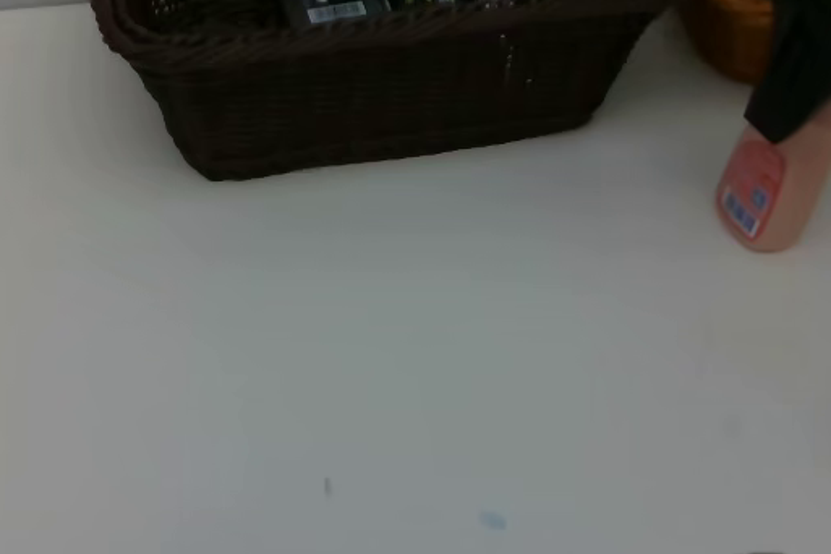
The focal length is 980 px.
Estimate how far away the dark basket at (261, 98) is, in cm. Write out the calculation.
Physical span: about 25.5 cm
Edge pixels: (136, 69), (619, 69)
Span in pixels = 619 - 136 = 483 px
Depth = focal length * physical span / span in pixels = 980 * 25.5 / 483 = 51.7 cm
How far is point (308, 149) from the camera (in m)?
0.53
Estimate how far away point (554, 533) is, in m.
0.42
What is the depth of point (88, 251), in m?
0.51
